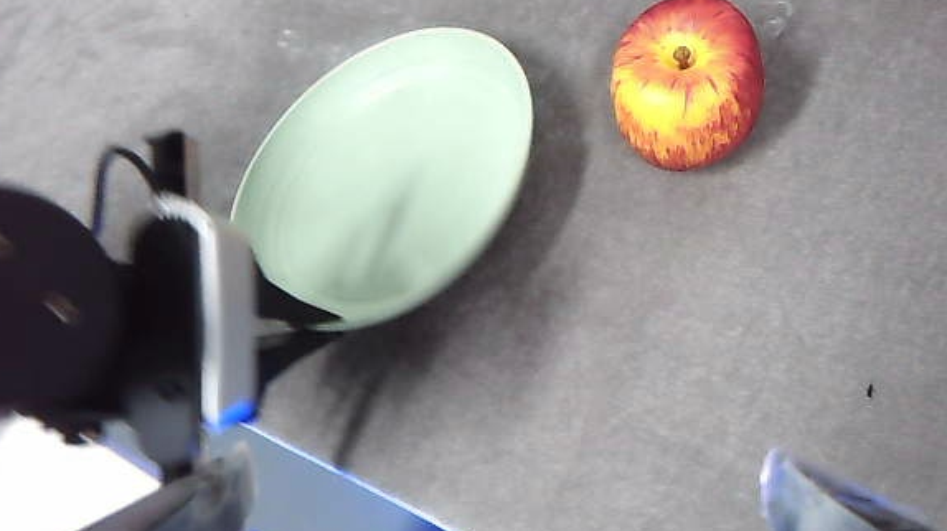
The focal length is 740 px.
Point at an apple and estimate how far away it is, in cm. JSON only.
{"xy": [687, 81], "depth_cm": 32.0}
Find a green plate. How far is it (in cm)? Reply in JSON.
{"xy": [388, 165], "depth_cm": 45.2}
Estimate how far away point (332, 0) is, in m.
0.52
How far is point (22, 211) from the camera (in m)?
0.21
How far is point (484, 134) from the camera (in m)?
0.43
